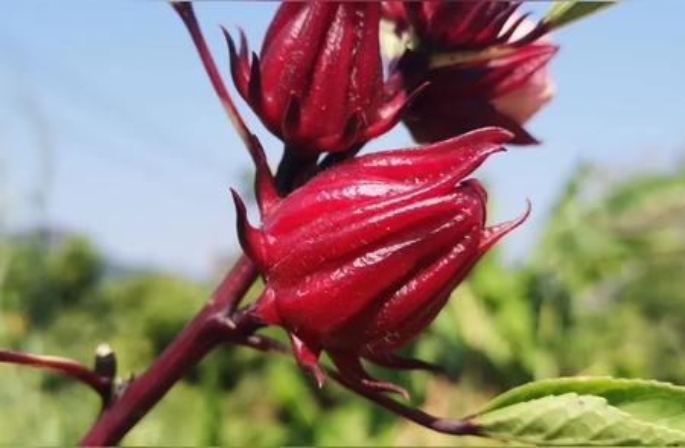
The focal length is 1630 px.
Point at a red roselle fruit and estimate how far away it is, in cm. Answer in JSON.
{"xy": [372, 250], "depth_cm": 25.1}
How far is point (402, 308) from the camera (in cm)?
25.0
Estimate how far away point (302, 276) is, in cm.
25.4
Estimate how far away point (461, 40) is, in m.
0.280
